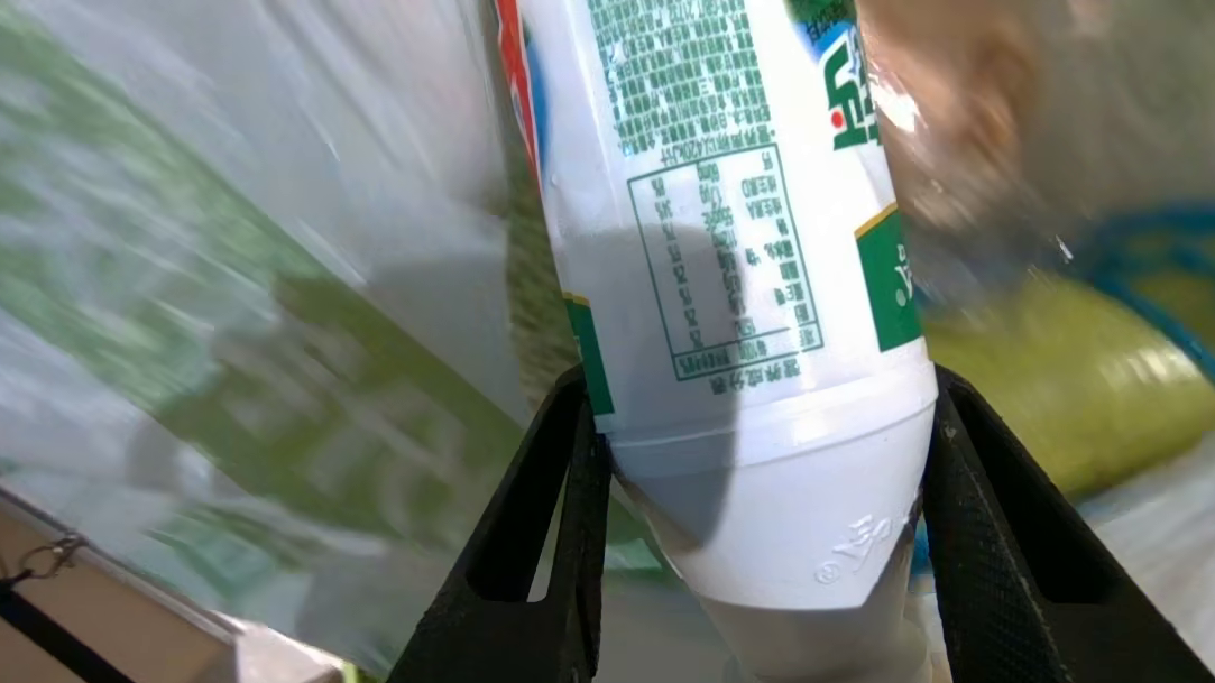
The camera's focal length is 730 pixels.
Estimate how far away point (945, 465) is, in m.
0.104
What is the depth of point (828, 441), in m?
0.091
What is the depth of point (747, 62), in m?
0.084
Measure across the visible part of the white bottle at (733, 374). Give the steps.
Real size: about 4.5 cm
Edge pixels: (594, 406), (920, 333)
Apparent size = sqrt((920 - 594)^2 + (406 - 333)^2) = 334 px
